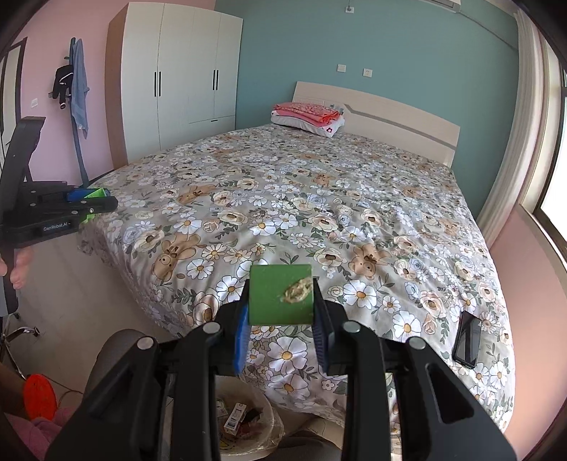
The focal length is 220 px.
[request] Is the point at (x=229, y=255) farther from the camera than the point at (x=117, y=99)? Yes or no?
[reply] No
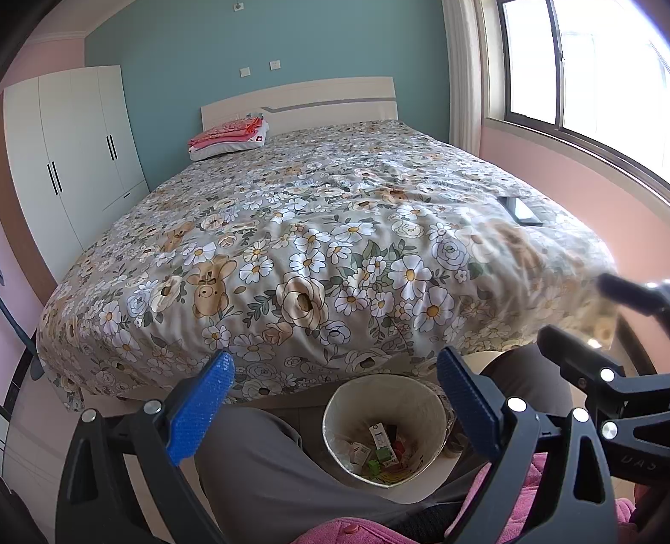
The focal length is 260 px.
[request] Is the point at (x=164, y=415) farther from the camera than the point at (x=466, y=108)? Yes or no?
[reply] No
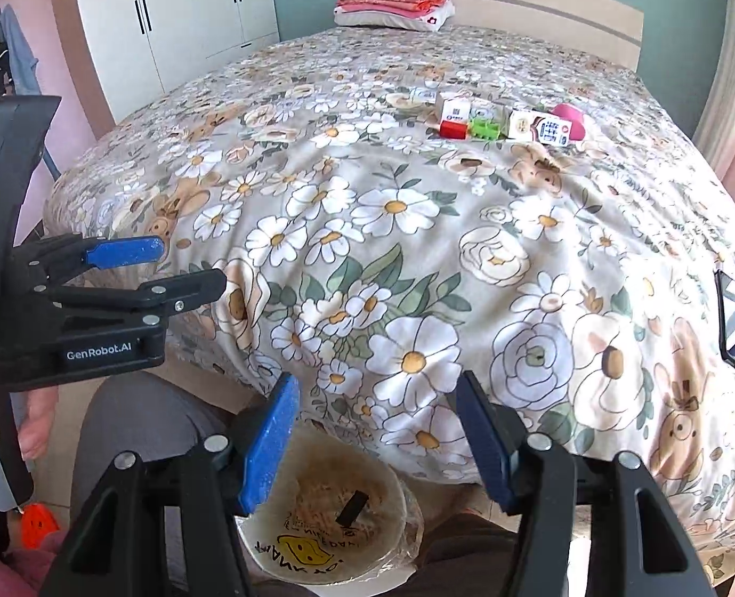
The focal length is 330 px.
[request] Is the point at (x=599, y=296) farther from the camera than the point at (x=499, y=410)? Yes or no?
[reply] Yes
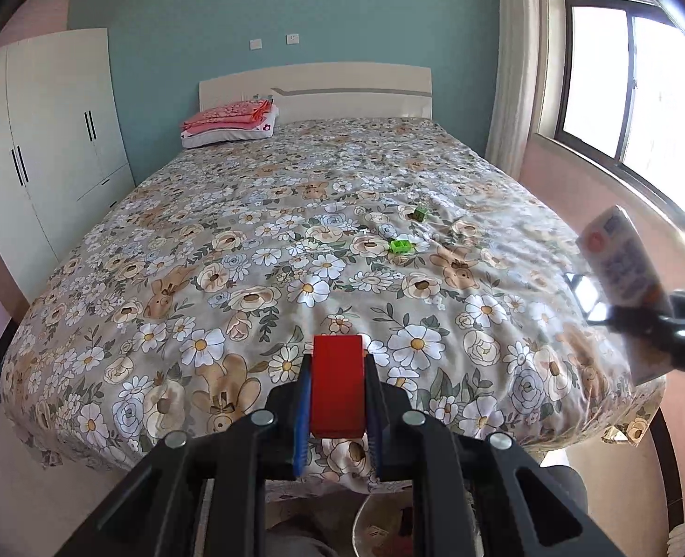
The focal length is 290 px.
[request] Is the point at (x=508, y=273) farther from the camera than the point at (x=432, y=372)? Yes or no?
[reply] Yes
